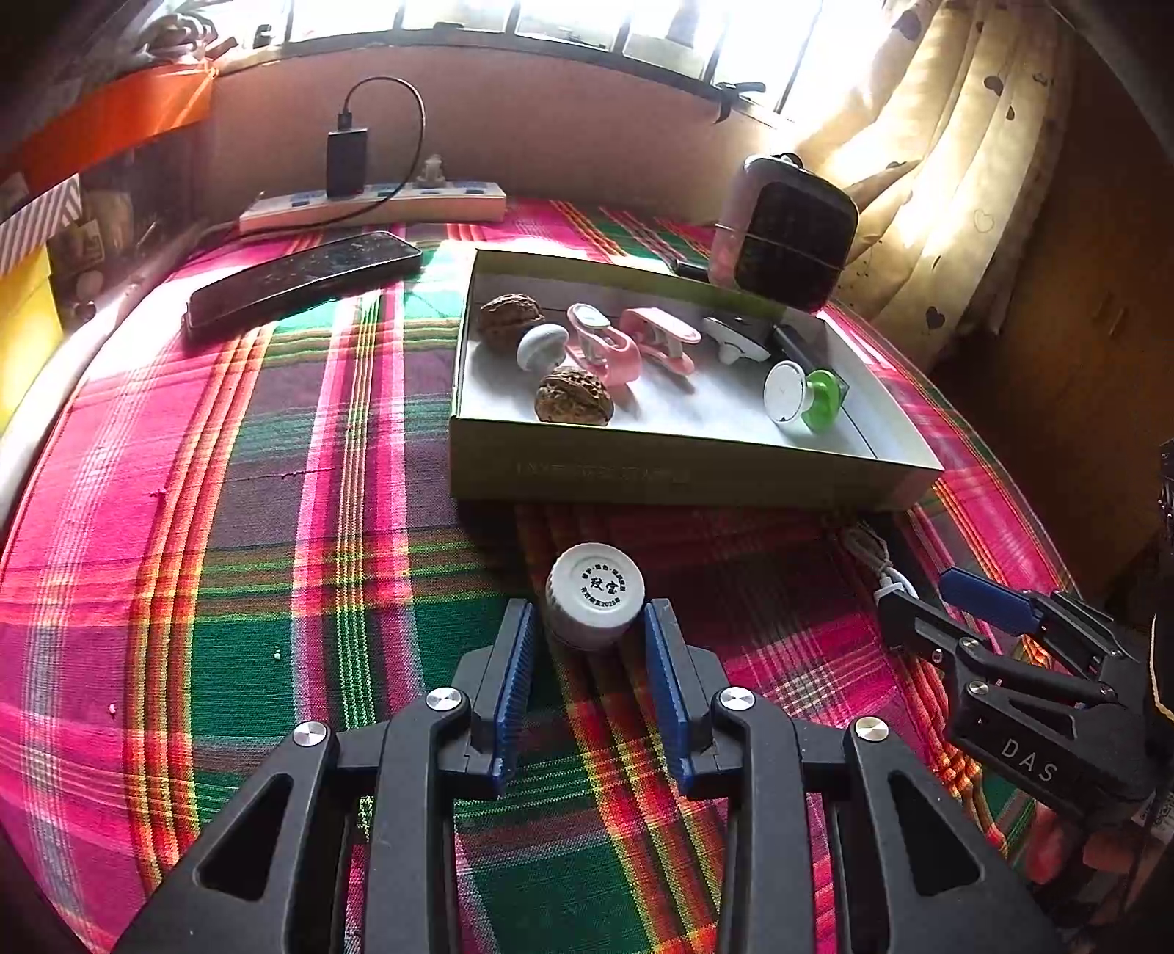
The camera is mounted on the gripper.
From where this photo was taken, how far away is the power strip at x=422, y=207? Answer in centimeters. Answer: 32.4 cm
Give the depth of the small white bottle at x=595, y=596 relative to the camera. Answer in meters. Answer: 0.119 m
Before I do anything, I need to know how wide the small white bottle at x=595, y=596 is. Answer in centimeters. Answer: 2.7 cm
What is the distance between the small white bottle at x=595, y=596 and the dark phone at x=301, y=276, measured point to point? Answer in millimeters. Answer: 259 mm
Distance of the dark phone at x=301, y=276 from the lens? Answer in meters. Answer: 0.213 m
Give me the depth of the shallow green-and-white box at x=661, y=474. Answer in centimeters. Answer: 15.4 cm
